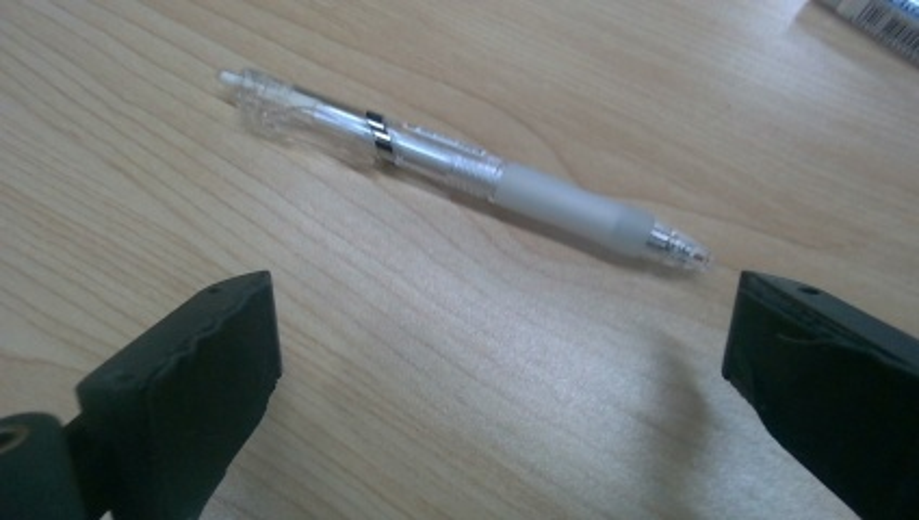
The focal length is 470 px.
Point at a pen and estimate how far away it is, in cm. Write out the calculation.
Position in the image: (289, 113)
Edge pixels: (235, 94), (710, 259)
Size in the image = √((710 - 235)² + (259 - 94)²) = 503 px
Actual size ≈ 13.9 cm
Depth = focal length · actual size / size in the image = 470 · 13.9 / 503 = 13.0 cm
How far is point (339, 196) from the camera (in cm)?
13.2
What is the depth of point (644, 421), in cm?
10.3
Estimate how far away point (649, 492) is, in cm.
9.7
